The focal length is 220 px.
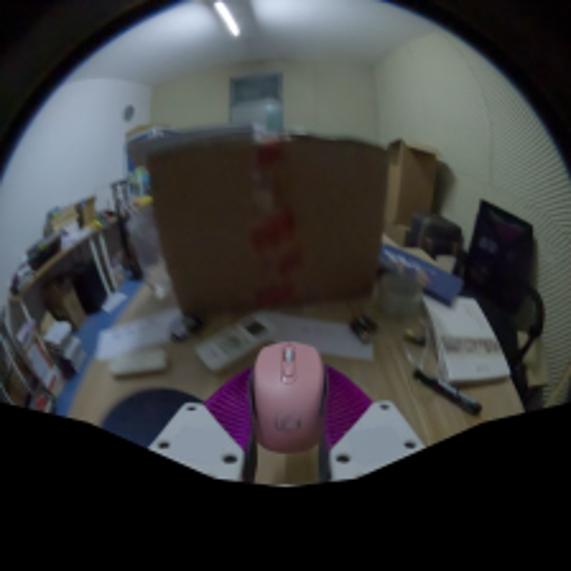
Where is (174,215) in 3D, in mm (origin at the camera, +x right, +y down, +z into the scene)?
(-178, -111, 314)

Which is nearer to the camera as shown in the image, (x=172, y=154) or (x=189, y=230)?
(x=172, y=154)

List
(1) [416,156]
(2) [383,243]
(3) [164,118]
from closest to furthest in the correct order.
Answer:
(2) [383,243] → (1) [416,156] → (3) [164,118]

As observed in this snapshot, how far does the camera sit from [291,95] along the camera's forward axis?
2.582m

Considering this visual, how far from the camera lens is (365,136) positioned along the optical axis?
113.16 inches

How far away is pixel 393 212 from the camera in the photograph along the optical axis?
6.135 ft

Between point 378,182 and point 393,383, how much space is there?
1.086ft

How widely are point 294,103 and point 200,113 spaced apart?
1.573m

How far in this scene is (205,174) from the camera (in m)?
0.290

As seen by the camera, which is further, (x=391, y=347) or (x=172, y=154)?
(x=391, y=347)

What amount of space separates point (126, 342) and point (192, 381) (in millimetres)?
191

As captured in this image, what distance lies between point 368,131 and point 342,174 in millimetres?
3654

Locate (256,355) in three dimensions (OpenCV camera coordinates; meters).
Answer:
(-0.047, 0.112, 0.340)

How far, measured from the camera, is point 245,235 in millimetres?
352

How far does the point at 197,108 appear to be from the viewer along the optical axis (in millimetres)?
2611

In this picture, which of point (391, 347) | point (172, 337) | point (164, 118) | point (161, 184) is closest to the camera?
point (161, 184)

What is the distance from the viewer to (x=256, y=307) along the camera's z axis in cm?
43.3

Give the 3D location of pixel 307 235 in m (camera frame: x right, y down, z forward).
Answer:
(0.036, -0.083, 0.369)

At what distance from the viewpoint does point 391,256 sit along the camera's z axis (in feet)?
1.944

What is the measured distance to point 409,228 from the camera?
178.6 centimetres

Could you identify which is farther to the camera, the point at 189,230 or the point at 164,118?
the point at 164,118

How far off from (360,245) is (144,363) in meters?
0.438

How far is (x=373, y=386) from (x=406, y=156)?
6.455 feet
